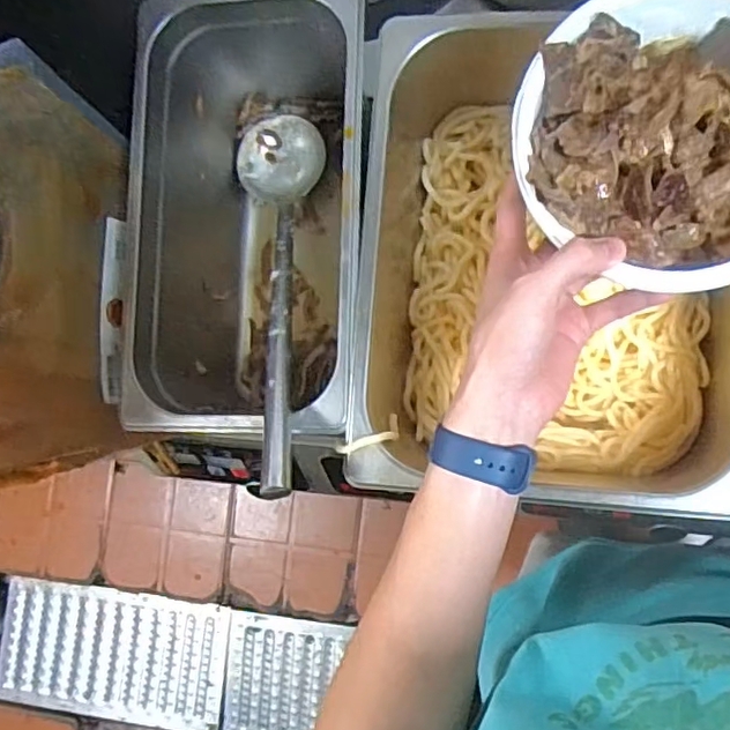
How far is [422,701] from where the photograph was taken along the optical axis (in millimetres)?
351

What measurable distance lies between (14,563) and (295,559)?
0.720m

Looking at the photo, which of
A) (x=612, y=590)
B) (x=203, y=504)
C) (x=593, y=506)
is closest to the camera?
(x=593, y=506)

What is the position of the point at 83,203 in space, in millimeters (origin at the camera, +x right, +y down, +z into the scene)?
(-208, -120, 541)

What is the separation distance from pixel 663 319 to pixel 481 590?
0.253 meters

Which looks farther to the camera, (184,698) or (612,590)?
(184,698)

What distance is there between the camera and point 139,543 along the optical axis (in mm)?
1657

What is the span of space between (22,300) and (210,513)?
115.1 cm

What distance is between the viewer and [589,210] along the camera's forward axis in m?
0.364

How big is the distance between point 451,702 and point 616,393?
0.868ft

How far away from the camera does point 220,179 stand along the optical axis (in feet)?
2.044

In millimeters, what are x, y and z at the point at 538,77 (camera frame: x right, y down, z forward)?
(98, -159, 376)

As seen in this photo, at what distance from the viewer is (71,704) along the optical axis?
1665mm

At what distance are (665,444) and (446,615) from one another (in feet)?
0.734

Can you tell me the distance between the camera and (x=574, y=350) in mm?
396

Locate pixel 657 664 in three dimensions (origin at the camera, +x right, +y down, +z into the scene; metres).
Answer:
(0.136, 0.140, 0.297)

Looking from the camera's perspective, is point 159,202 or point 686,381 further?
point 159,202

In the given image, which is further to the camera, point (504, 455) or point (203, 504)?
point (203, 504)

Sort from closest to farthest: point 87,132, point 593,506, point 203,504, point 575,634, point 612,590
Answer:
point 575,634 < point 593,506 < point 612,590 < point 87,132 < point 203,504

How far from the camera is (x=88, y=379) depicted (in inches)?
21.55

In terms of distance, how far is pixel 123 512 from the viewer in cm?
167.1

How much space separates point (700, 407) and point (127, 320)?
0.421 metres

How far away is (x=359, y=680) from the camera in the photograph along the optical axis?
364 millimetres
